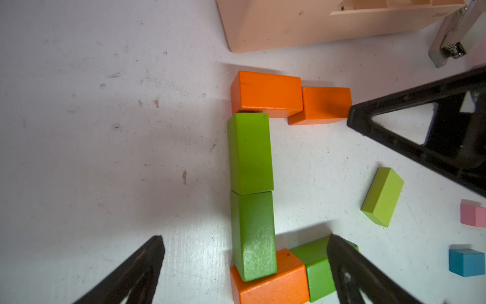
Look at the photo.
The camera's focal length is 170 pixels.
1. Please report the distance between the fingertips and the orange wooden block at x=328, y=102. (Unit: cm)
Around 13.6 cm, I'd say.
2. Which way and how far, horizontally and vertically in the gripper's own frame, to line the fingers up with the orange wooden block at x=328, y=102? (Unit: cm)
Move the gripper 7.9 cm right and 5.3 cm up.
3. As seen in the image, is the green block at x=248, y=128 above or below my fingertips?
In the image, the green block at x=248, y=128 is above the fingertips.
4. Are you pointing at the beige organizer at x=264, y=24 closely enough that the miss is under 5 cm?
No.
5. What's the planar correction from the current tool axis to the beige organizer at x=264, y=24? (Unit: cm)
The alignment correction needed for the beige organizer at x=264, y=24 in the gripper's own frame is 1.6 cm right and 10.9 cm up.
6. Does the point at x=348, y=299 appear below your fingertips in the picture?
Yes.
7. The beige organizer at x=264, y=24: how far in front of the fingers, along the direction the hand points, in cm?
9.5 cm in the pointing direction.
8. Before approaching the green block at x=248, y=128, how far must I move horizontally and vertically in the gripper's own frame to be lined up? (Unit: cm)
To center the green block at x=248, y=128 on the tool axis, the gripper moves 0.4 cm right and 4.2 cm up.
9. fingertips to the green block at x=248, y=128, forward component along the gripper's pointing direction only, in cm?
Still 6.3 cm.
